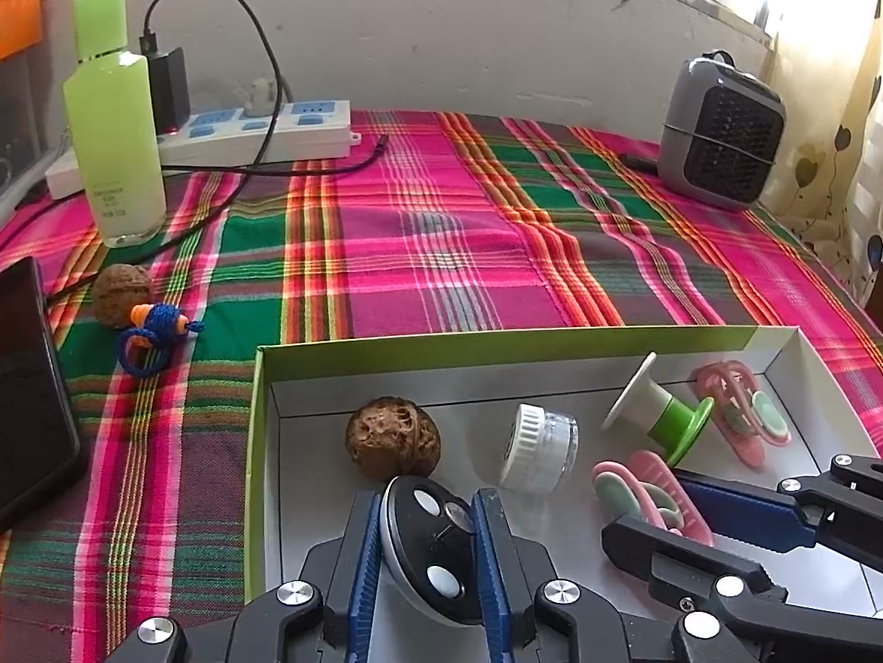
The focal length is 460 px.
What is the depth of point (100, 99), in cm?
15.5
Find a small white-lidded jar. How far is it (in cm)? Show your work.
Position in the image: (543, 443)
Opposite edges: (531, 492), (551, 413)
Apparent size = √((551 - 531)² + (492 - 413)²) = 81 px
Real size ≈ 2.5 cm
Distance from the camera = focal length × real size / apparent size = 460 × 2.5 / 81 = 14.2 cm
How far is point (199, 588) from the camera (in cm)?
11.6
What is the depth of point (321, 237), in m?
0.23
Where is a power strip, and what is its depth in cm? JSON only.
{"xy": [310, 131], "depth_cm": 28.3}
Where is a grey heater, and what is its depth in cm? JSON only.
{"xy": [723, 128], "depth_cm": 28.5}
